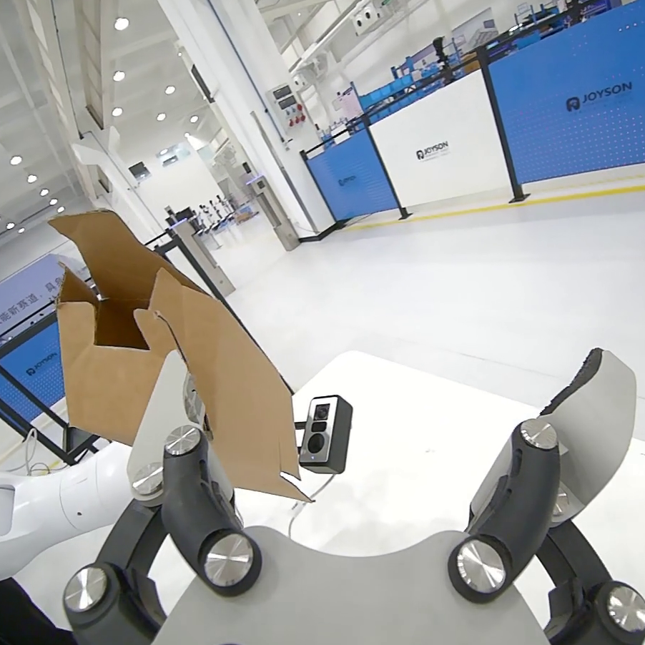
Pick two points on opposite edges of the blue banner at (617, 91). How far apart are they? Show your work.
Real span ≈ 86.3 cm
Edges: (605, 13), (629, 164)
Span in pixels = √((629 − 605)² + (164 − 13)²) = 153 px
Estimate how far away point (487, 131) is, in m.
2.606
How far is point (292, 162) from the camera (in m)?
4.125
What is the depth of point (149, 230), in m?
5.095
